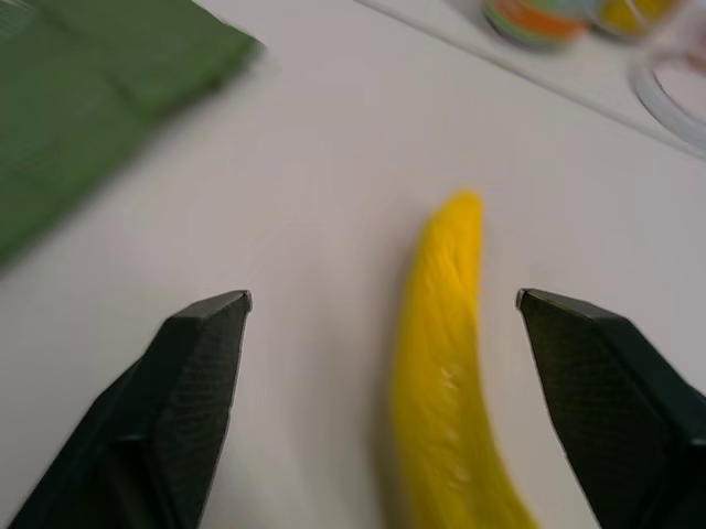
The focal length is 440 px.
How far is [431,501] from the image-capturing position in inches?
4.17

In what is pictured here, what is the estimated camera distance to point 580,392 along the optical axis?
0.08 meters

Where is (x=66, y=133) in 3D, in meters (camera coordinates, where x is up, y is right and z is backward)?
(0.046, -0.098, -0.151)

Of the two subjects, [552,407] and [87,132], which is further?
[87,132]

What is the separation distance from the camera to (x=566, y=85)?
257 mm

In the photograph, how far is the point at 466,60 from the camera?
0.807ft

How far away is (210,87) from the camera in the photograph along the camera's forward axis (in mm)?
181

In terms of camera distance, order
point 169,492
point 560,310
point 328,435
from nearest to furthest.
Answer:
point 169,492, point 560,310, point 328,435

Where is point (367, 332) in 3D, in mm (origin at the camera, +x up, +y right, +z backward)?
(-22, 7, -142)

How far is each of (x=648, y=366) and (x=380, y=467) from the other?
0.265 feet

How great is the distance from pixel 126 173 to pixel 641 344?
16.0 cm

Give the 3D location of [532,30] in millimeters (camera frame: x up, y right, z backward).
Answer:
(134, 106, -246)

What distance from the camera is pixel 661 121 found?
26.1cm

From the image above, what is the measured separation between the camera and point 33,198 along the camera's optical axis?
0.447ft

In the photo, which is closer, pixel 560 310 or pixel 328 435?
pixel 560 310

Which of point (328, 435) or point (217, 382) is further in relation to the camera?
point (328, 435)

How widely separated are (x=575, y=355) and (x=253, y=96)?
164 mm

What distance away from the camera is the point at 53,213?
13.6cm

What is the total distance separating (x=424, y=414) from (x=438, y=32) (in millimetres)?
222

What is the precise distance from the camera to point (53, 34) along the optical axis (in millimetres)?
176

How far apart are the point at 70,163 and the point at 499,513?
6.53 inches

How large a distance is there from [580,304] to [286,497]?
8.6 cm

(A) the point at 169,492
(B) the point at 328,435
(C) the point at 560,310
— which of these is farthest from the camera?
(B) the point at 328,435
